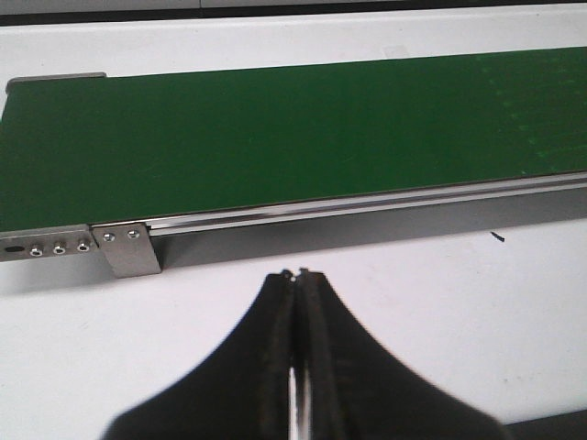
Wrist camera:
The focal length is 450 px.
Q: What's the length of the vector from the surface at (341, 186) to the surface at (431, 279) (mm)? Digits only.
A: 116
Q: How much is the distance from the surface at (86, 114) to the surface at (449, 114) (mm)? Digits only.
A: 296
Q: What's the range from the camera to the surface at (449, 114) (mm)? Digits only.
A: 383
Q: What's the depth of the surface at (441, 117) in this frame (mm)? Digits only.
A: 380
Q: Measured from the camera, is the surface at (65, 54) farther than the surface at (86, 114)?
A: yes
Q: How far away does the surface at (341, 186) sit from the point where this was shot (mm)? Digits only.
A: 329
